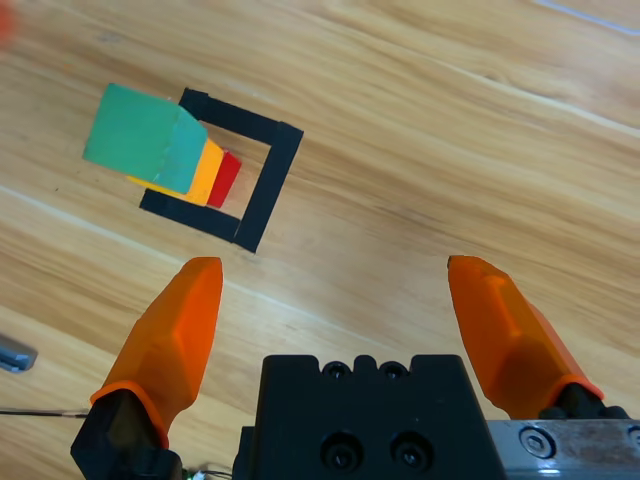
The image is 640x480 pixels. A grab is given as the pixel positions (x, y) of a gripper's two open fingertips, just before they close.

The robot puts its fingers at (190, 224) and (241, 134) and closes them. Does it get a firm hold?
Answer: No

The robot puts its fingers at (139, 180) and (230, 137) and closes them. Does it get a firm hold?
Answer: No

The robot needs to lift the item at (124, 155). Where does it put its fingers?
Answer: [[138, 212], [211, 94]]

